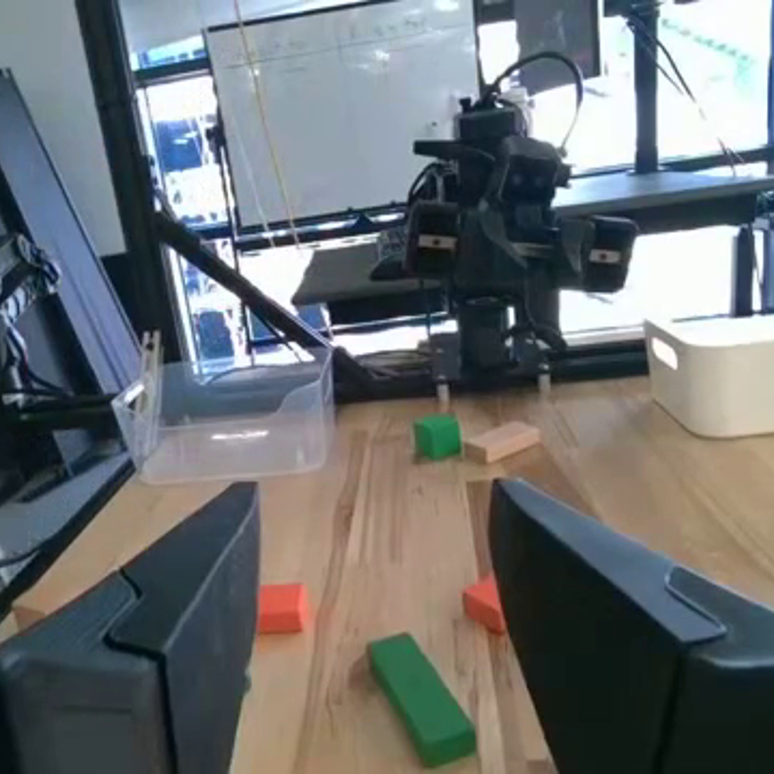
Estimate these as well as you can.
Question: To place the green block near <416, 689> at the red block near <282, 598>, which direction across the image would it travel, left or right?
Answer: Left.

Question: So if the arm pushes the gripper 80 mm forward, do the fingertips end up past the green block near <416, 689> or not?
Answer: No.

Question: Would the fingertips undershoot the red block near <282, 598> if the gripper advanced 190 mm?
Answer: Yes.

